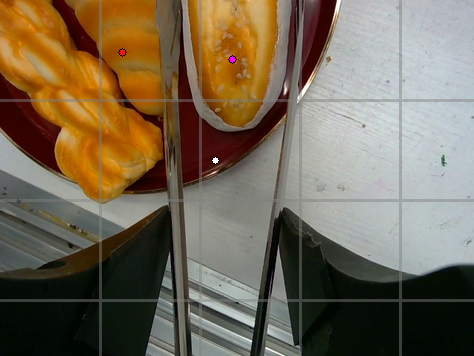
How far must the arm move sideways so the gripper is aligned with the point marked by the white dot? left 1.1 centimeters
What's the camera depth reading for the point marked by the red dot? 19.5 centimeters
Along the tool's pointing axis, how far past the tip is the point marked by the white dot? 7.3 centimeters
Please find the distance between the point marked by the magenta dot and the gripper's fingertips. 9.6 centimeters
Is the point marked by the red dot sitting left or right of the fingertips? left
